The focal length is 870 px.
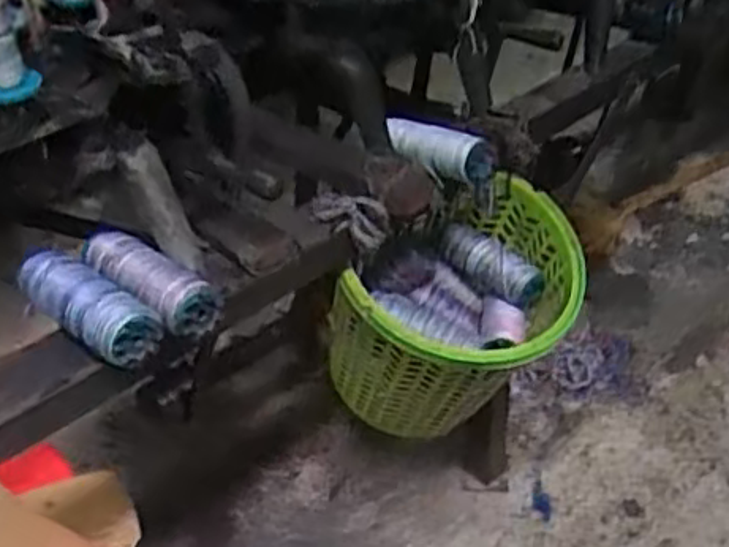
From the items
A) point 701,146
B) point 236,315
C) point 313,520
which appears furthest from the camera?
point 701,146

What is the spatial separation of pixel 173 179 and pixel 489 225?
43.9 cm

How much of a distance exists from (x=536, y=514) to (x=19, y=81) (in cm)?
104.6

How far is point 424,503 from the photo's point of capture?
4.491ft

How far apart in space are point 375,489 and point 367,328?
50.5 centimetres

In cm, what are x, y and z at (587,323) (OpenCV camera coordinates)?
(43.1, 9.6, 167.3)

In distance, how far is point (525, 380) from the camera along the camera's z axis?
154.5cm

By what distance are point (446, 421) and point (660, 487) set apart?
534 mm

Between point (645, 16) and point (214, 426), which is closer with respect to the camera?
point (645, 16)

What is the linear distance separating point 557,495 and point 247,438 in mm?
529

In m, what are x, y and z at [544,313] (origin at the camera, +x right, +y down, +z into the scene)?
(0.216, 0.048, 1.037)

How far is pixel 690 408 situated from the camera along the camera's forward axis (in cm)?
154.0

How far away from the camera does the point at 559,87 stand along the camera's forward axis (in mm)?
1142

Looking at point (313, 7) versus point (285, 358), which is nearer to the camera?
point (313, 7)

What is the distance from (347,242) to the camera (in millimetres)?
910

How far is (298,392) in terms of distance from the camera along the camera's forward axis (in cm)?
153.9

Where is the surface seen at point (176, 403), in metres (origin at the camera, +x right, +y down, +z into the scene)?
(-0.268, 0.186, 1.256)

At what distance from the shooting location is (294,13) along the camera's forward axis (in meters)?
0.985

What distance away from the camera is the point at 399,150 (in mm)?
945

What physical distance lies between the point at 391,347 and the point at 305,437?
1.854ft

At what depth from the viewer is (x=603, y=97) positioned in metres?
1.148

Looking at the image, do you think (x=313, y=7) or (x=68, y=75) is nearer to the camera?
(x=68, y=75)

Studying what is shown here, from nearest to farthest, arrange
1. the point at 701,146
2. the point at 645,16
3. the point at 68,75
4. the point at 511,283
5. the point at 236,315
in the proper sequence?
the point at 68,75 < the point at 236,315 < the point at 511,283 < the point at 645,16 < the point at 701,146
